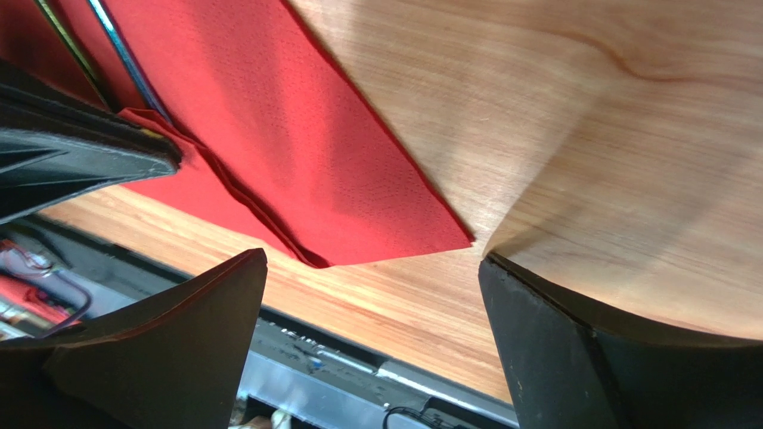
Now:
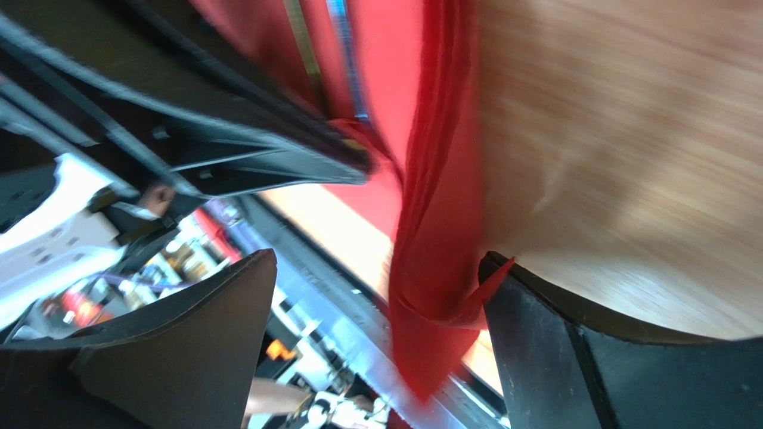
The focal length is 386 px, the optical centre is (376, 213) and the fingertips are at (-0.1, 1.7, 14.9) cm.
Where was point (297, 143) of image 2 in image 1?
[77, 141]
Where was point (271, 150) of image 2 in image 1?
[49, 154]
